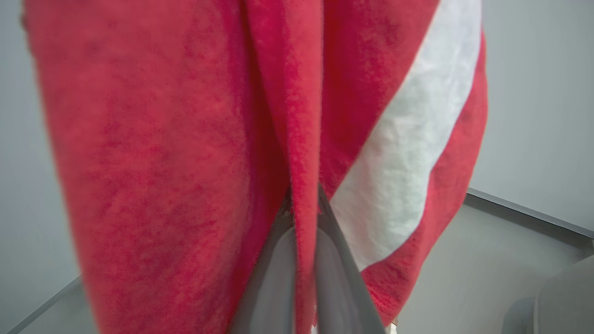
Input: Would you say the point at (48, 228) or the point at (474, 290) is farther from the camera?
Output: the point at (474, 290)
Input: What's the 3D distance the point at (465, 229) to the point at (474, 290)?
Output: approx. 16 cm
Input: In this picture, how far from the camera is the point at (465, 229)?
Output: approx. 59 cm
Input: What is the depth value of the point at (490, 285)?
Output: approx. 48 cm
